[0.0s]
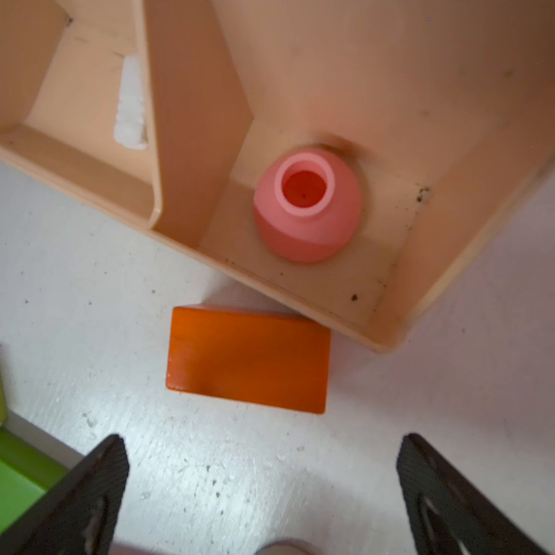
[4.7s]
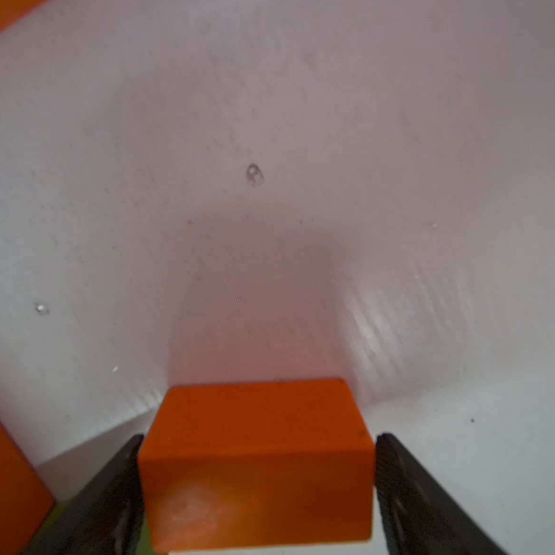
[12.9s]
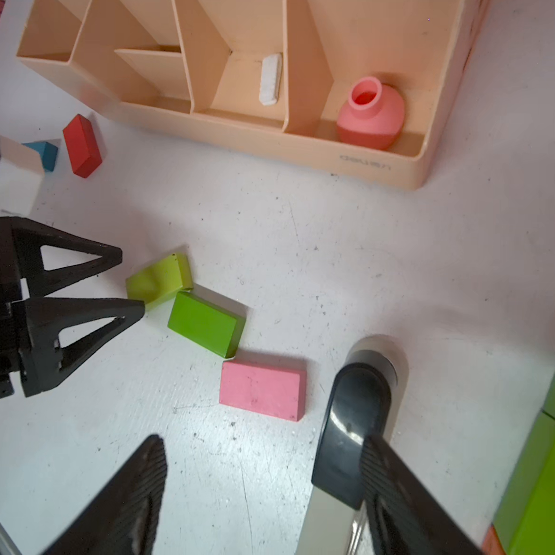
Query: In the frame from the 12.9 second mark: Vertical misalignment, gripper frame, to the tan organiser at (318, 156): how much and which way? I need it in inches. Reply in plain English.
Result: Measured in the wrist cam image, the tan organiser at (318, 156)'s vertical distance from the end effector's aim line is 2.3 in up.
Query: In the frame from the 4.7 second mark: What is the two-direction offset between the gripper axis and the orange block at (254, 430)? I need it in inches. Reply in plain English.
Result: The alignment correction needed for the orange block at (254, 430) in the tool frame is 0.2 in to the left and 0.6 in up.
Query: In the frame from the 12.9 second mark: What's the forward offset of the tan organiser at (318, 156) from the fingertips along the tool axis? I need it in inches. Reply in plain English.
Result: In the gripper's forward direction, the gap from the tips to the tan organiser at (318, 156) measures 6.1 in.
